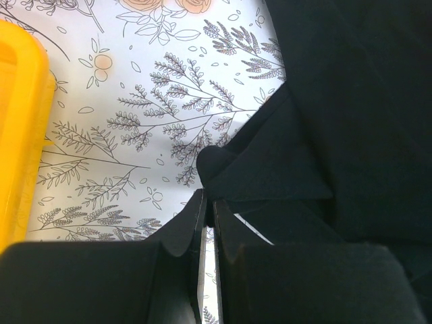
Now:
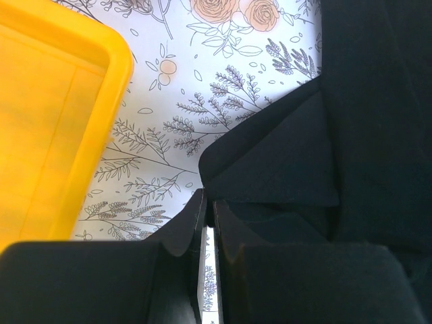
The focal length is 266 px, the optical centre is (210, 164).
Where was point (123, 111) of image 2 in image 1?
[63, 112]
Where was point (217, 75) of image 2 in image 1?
[156, 64]
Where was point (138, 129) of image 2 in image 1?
[81, 129]
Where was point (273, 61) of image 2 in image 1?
[213, 43]
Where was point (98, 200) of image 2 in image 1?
[51, 207]
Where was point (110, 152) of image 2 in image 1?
[55, 156]
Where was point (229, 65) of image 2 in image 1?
[167, 52]
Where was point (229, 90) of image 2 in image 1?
[171, 78]
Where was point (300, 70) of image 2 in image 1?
[243, 49]
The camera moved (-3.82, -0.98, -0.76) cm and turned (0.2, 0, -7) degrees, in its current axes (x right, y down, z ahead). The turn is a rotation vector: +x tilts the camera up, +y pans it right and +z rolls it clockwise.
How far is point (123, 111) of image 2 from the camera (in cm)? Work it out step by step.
Match in image 1: (63, 112)
Lens distortion: small
Without the rotation = (63, 112) rotated by (-0.2, 0, 7) degrees = (70, 95)
Shift in x = 70 - 123 = -53 px
Pixels from centre = 70 - 210 = -140 px
Depth = (focal length × move right - pixels from centre × move ahead) / shift = (266 × (-3.82) - (-140) × (-0.76)) / (-53) = (-1016.12 - 106.4) / (-53) = -1122.52 / (-53) = 21.2 cm
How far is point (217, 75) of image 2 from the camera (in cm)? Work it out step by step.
Match in image 1: (156, 64)
Lens distortion: small
Without the rotation = (156, 64) rotated by (-0.2, 0, 7) degrees = (169, 59)
Shift in x = 169 - 217 = -48 px
Pixels from centre = 169 - 210 = -41 px
Depth = (focal length × move right - pixels from centre × move ahead) / shift = (266 × (-3.82) - (-41) × (-0.76)) / (-48) = (-1016.12 - 31.16) / (-48) = -1047.28 / (-48) = 21.8 cm
